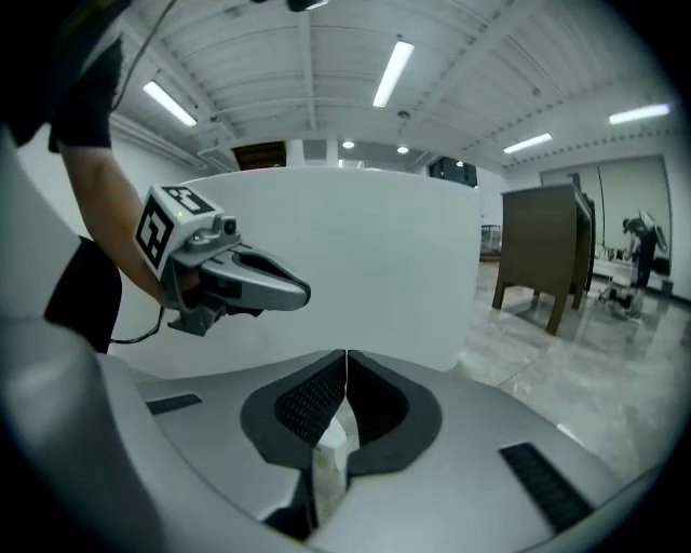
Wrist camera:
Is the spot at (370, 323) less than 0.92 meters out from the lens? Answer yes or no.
Yes.
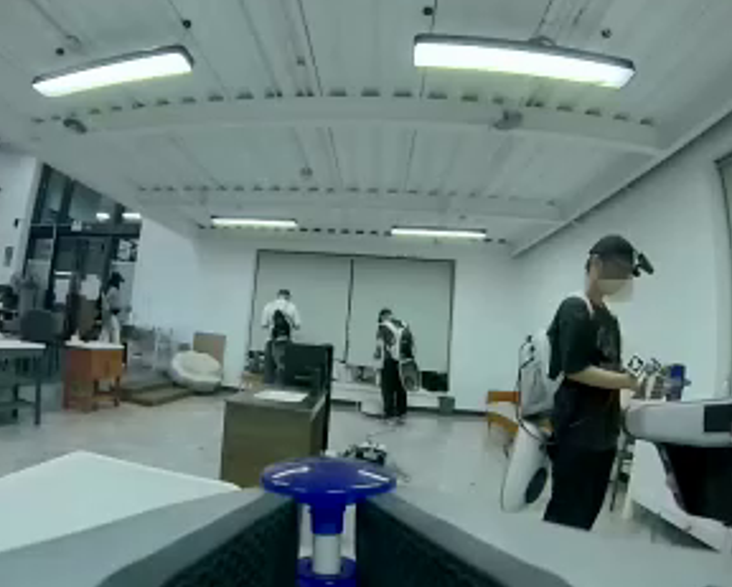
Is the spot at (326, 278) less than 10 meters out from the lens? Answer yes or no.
Yes.
